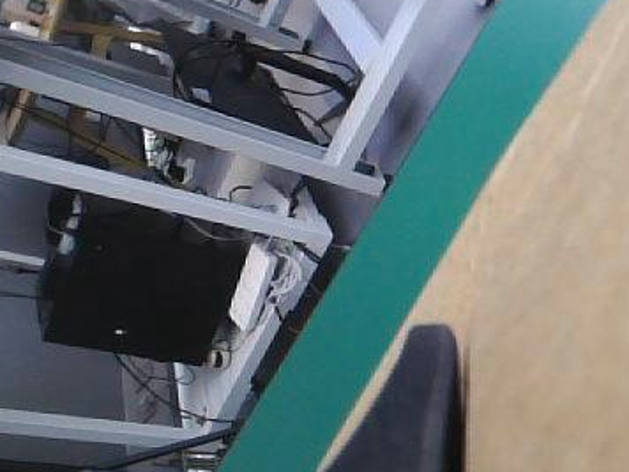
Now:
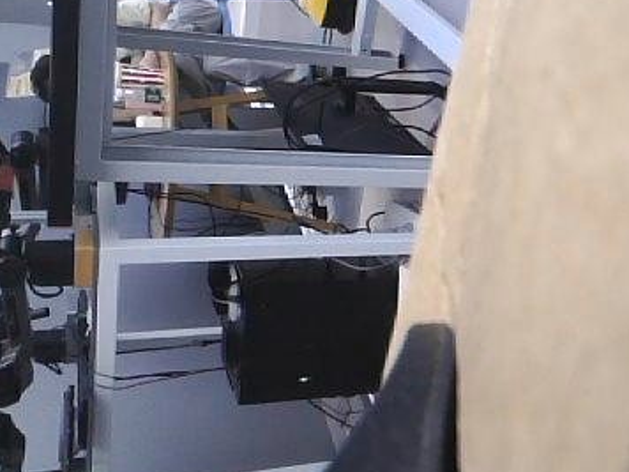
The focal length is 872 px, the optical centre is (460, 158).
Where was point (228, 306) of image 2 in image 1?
[62, 238]
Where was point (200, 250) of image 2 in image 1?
[52, 171]
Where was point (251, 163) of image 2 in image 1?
[133, 99]
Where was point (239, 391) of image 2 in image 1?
[46, 327]
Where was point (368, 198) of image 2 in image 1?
[236, 170]
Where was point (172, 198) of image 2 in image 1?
[26, 113]
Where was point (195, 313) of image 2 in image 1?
[19, 237]
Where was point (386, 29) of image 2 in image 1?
[300, 10]
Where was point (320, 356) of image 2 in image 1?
[142, 313]
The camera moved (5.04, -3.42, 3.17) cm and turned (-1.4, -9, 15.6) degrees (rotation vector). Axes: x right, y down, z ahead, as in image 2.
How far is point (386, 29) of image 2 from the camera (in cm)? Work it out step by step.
Match in image 1: (300, 10)
Lens distortion: small
With the camera's turn undone = (300, 10) rotated by (1.4, 9, -15.6) degrees = (401, 21)
Parallax in x = 401 − 386 = 15 px
Pixels from centre = 401 − 460 = -59 px
Depth = (focal length × move right − pixels from centre × move ahead) / parallax = (872 × 5.04 − (-59) × 3.17) / 15 = (4394.88 − (-187.03)) / 15 = 4581.91 / 15 = 305.5 cm
